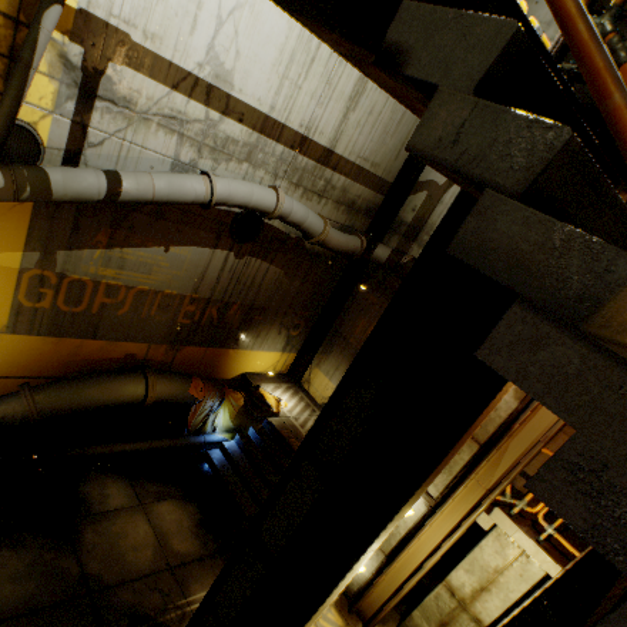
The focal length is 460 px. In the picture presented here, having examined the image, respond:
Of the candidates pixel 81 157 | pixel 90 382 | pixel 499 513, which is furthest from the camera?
pixel 90 382

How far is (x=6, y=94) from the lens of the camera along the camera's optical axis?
621 centimetres

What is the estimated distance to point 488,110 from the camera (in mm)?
1733

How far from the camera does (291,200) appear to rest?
9351 mm

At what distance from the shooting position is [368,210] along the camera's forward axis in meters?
12.6

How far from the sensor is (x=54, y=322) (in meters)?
8.66

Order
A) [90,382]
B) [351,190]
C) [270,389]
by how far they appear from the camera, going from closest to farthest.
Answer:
[90,382], [351,190], [270,389]

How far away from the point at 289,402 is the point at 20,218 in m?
7.98

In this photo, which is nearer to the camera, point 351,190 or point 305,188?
point 305,188

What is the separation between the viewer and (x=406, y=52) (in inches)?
78.3

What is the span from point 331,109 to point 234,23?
8.97 feet

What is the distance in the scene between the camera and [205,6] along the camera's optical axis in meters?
7.68

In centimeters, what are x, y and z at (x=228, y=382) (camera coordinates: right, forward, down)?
(-251, 1288, 205)

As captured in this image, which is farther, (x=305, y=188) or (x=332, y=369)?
(x=332, y=369)

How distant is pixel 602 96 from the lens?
164 cm

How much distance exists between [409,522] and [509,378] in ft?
26.1

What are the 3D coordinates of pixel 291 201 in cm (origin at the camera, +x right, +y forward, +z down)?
(-50, 933, -214)

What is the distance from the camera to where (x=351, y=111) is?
1055 centimetres

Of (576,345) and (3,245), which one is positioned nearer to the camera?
(576,345)

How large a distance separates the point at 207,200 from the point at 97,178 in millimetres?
1855

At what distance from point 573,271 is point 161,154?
821 centimetres

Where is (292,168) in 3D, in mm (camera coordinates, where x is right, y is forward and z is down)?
(-521, 10361, -3063)

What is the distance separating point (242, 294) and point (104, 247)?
3.68 meters
